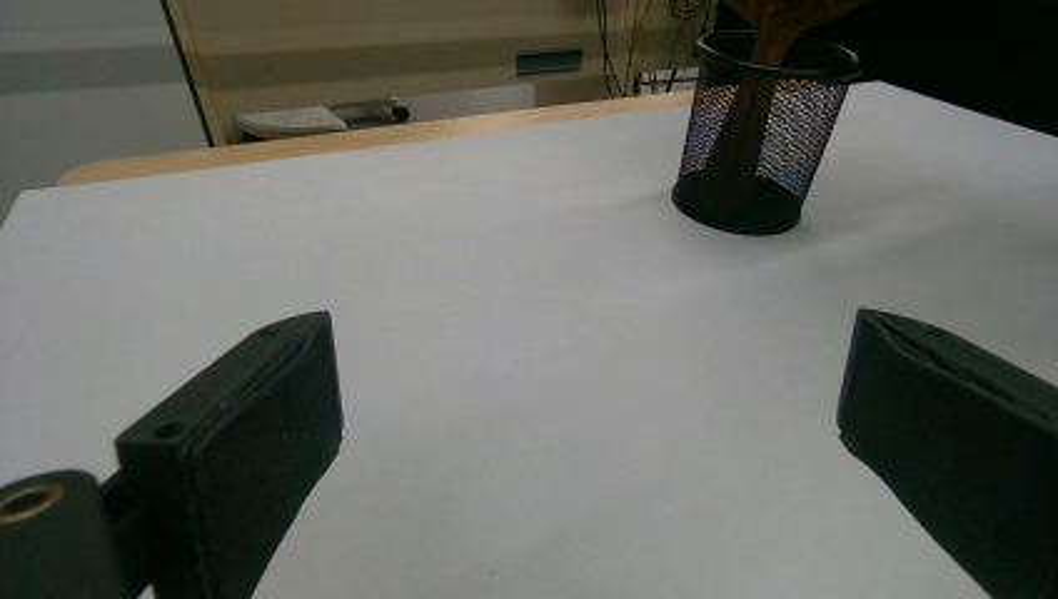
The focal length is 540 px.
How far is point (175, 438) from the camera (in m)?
0.06
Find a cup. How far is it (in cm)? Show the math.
Position in the image: (764, 108)
Edges: (747, 233), (777, 68)
Size in the image = √((777 - 747)² + (233 - 68)²) = 168 px
Real size ≈ 9.4 cm
Distance = focal length · real size / size in the image = 540 · 9.4 / 168 = 30.2 cm
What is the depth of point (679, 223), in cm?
33.9
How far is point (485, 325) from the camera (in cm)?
25.3
